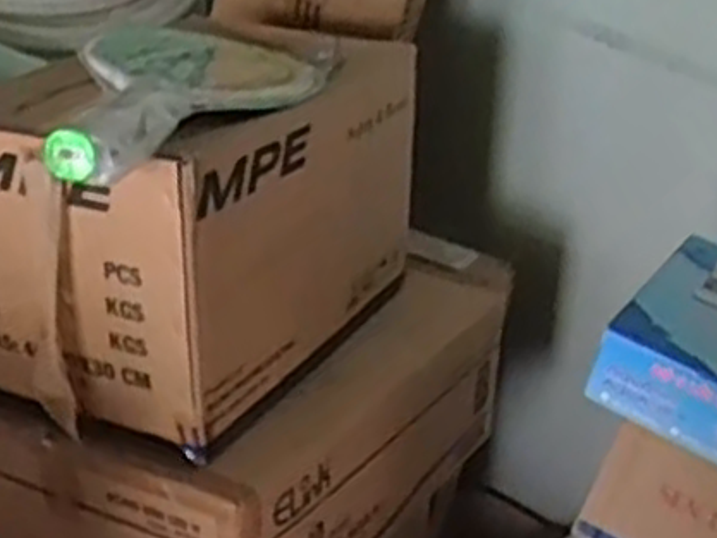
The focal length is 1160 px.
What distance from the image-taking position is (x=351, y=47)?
136.0cm

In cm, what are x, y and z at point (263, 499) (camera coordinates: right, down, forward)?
(-9.0, 21.9, 110.6)

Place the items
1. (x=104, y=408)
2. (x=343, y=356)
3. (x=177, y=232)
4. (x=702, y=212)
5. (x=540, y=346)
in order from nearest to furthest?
(x=177, y=232) → (x=104, y=408) → (x=343, y=356) → (x=702, y=212) → (x=540, y=346)

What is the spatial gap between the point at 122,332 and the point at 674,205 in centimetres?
89.4

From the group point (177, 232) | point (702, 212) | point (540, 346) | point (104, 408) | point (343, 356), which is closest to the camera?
point (177, 232)

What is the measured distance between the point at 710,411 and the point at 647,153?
66.4 centimetres

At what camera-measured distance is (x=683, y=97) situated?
1560mm

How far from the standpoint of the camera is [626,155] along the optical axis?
167.1cm

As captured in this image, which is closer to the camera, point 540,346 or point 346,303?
point 346,303

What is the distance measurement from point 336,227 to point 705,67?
0.582 meters

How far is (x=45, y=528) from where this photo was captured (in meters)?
1.183

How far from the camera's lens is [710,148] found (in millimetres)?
1555

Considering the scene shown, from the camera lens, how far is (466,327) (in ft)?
4.594

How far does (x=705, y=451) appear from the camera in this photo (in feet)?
3.537

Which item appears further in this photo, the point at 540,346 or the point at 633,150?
the point at 540,346

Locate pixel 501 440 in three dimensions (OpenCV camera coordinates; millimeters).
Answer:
(252, 304, 2039)

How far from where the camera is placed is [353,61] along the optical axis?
1.352 metres

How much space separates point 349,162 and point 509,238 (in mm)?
674

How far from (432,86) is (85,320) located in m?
1.016

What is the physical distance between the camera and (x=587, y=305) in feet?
5.938

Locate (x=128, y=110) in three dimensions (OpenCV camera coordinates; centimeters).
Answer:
(-18.9, -13.0, 95.5)

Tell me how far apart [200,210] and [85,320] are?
16.8 cm
